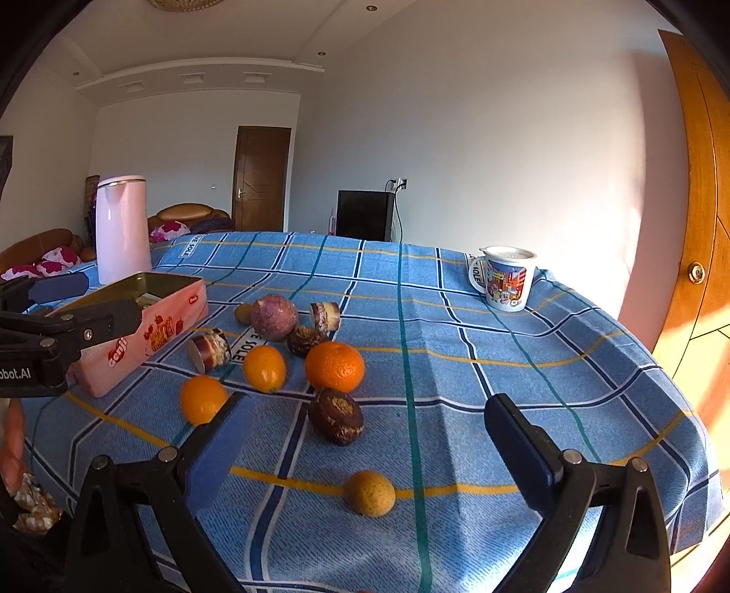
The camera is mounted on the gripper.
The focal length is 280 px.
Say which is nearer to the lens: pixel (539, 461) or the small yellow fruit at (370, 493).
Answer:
pixel (539, 461)
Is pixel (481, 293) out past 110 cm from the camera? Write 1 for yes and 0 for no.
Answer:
0
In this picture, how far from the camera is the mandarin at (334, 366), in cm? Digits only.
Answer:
20.0
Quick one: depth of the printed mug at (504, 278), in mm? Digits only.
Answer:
412
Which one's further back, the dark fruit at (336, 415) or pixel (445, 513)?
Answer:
dark fruit at (336, 415)
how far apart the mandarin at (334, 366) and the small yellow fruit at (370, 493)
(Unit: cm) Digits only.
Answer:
10.0
